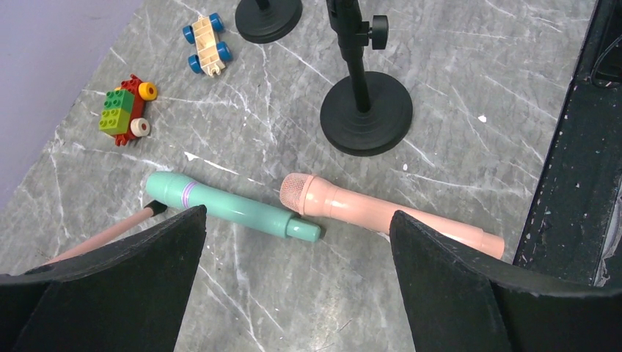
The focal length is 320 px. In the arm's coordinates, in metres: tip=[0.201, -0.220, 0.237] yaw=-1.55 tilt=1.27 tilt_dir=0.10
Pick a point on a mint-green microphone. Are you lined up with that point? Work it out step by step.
Mint-green microphone: pixel (172, 187)
Where the gripper would land if lowered straight down: (355, 265)
Offset right in the image ≈ -0.220 m
Offset up in the image ≈ 0.094 m
Image right, in the arm's axes = (cos(yaw), sin(yaw)) = (cos(-1.55), sin(-1.55)) = (0.021, -1.000)
Image up, in the arm's axes = (-sin(yaw), cos(yaw)) = (1.000, 0.021)
Move = offset right × image right + offset up × image up = -0.220 × (0.021, -1.000) + 0.094 × (1.000, 0.021) = (0.089, 0.222) m
Goal = tip + move = (0.201, -0.220) + (0.089, 0.222) = (0.290, 0.002) m
Length of the move = √(0.089² + 0.222²) = 0.239 m
Lined up (within 0.02 m)? 0.239 ≥ 0.02, so no
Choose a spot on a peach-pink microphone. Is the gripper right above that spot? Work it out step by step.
Peach-pink microphone: pixel (312, 196)
Where the gripper would land if lowered straight down: (355, 265)
Offset right in the image ≈ -0.038 m
Offset up in the image ≈ 0.069 m
Image right, in the arm's axes = (cos(yaw), sin(yaw)) = (cos(-1.55), sin(-1.55)) = (0.021, -1.000)
Image up, in the arm's axes = (-sin(yaw), cos(yaw)) = (1.000, 0.021)
Move = offset right × image right + offset up × image up = -0.038 × (0.021, -1.000) + 0.069 × (1.000, 0.021) = (0.068, 0.039) m
Goal = tip + move = (0.201, -0.220) + (0.068, 0.039) = (0.269, -0.181) m
Length of the move = √(0.068² + 0.039²) = 0.078 m
Lined up (within 0.02 m)? 0.078 ≥ 0.02, so no
